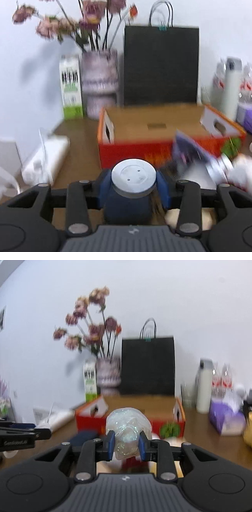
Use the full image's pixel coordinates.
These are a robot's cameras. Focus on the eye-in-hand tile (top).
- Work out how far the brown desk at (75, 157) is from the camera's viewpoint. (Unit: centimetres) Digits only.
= 43.2
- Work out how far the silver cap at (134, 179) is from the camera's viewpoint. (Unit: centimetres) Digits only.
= 12.8
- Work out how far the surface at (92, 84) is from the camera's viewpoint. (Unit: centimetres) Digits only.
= 60.7
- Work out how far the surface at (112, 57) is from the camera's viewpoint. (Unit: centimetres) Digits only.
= 59.2
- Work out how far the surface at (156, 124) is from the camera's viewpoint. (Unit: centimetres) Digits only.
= 57.7
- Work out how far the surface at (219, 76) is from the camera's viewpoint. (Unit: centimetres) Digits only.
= 66.4
